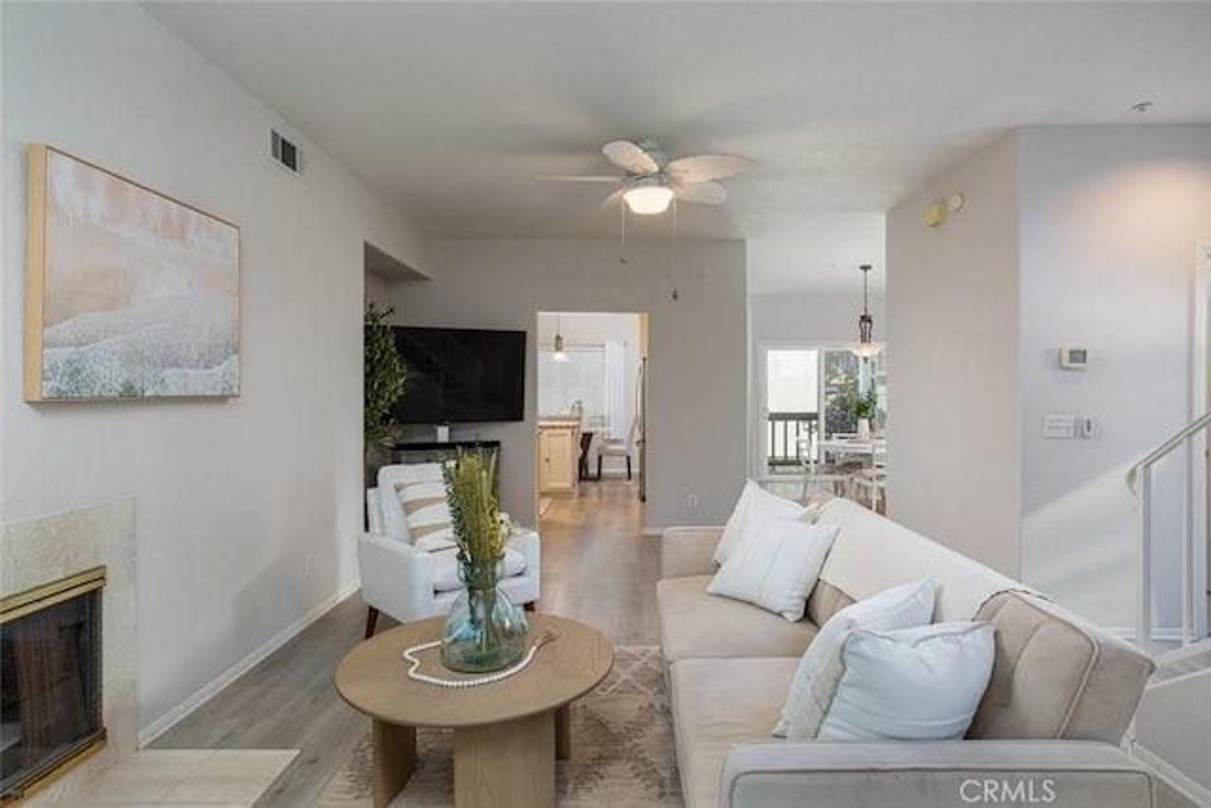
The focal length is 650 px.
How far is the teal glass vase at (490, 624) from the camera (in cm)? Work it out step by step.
Opposite edges: (487, 565), (487, 673)
Real size ≈ 33.4 cm
Size in pixels = 673 − 565 = 108 px
Depth = focal length × real size ÷ size in pixels = 650 × 33.4 ÷ 108 = 201.0 cm
